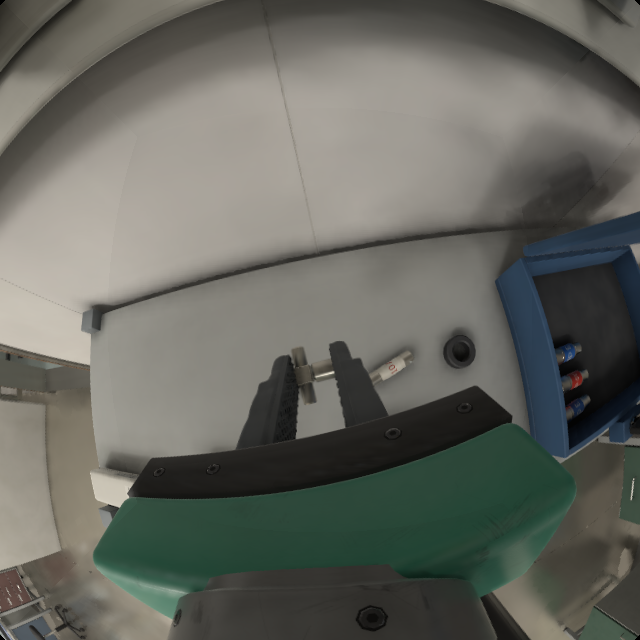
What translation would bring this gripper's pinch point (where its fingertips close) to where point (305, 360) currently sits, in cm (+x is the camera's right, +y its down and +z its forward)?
(-0.6, -0.3, -0.1)

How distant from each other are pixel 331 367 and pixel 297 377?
2.4 centimetres

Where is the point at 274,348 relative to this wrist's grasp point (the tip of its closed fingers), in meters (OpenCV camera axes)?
(-0.046, 0.001, 0.111)

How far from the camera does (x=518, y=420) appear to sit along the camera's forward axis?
0.243 metres

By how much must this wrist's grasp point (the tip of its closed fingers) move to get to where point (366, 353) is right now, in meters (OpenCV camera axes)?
(0.054, 0.005, 0.100)

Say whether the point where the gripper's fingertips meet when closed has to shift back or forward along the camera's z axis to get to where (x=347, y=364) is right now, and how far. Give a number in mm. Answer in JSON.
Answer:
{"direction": "back", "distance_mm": 46}

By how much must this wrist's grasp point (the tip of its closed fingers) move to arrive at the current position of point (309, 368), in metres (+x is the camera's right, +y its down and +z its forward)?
(-0.003, 0.002, -0.006)

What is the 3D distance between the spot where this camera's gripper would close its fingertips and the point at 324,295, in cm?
13.5

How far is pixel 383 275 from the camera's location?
30.5 centimetres

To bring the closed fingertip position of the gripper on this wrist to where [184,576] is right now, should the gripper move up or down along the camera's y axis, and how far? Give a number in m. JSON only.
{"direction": "down", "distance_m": 0.018}

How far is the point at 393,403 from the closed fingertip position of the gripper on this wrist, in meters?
0.129

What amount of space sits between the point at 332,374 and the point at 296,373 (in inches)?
0.94

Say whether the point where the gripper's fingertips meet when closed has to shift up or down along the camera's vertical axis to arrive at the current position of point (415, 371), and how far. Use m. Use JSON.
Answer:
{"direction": "down", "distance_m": 0.024}

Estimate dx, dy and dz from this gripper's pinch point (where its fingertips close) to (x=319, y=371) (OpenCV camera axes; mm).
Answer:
(4, 3, -8)

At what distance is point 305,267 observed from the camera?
1.037 feet

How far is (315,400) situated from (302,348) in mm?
36

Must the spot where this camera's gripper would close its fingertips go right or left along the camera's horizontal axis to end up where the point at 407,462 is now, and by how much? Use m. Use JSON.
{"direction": "right", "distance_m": 0.024}

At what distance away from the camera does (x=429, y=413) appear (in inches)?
2.60

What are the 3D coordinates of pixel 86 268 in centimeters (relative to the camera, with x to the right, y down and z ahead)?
(-28.6, -6.3, 24.0)

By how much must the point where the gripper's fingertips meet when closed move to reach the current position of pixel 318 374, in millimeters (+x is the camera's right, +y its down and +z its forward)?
(3, 5, -8)
